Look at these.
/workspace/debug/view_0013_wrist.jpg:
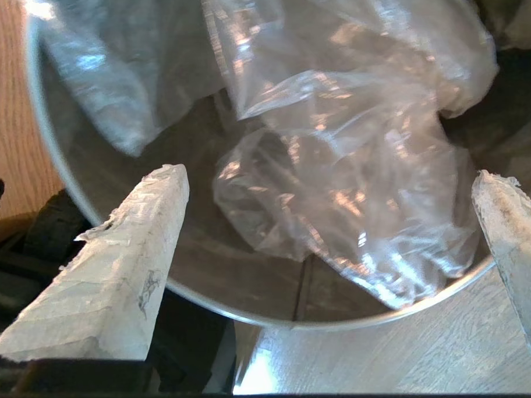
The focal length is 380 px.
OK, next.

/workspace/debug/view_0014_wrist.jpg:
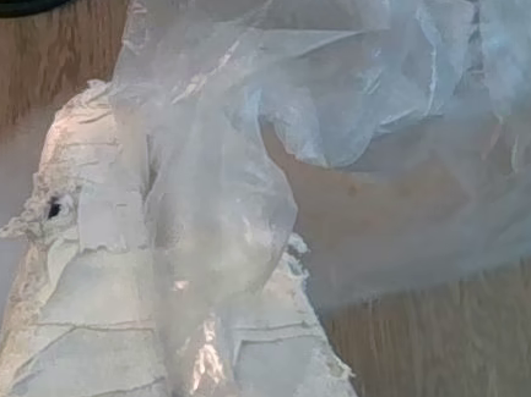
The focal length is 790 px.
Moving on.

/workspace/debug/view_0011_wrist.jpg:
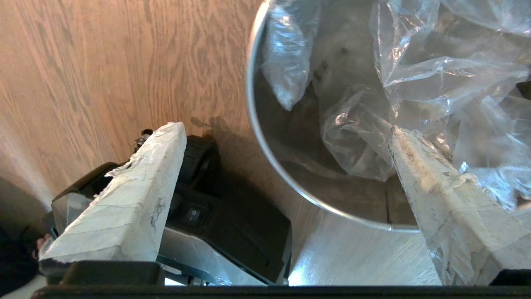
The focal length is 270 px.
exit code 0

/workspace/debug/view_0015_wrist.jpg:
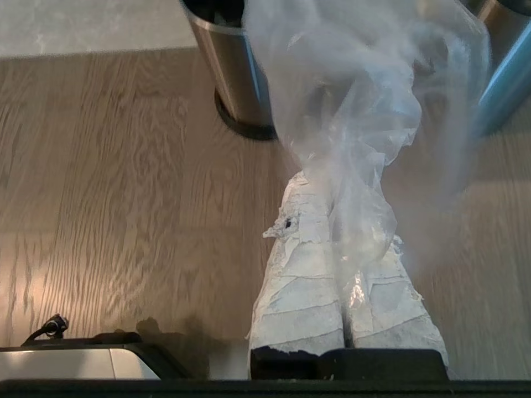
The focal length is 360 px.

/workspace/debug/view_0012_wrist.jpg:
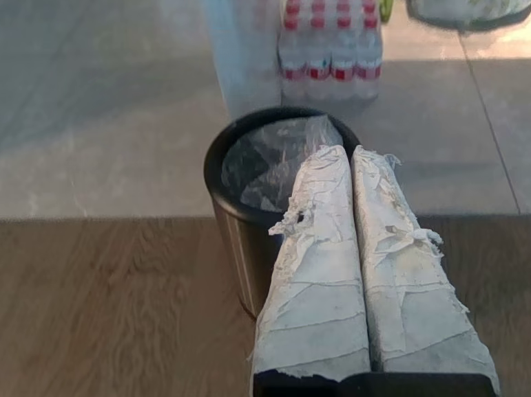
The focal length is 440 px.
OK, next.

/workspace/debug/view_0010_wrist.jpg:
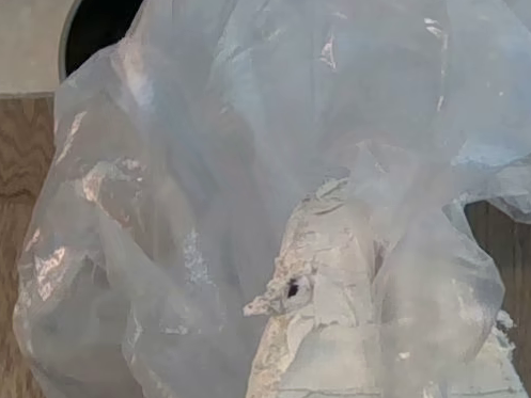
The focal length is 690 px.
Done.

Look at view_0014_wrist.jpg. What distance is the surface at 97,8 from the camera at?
Around 29.5 in.
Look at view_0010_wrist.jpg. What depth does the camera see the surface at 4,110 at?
Around 32.6 in.
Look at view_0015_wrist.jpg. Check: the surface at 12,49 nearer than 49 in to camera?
Yes.
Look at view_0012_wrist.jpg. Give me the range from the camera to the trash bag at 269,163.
Around 23.4 in.
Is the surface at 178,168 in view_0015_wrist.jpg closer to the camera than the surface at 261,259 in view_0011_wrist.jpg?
No.
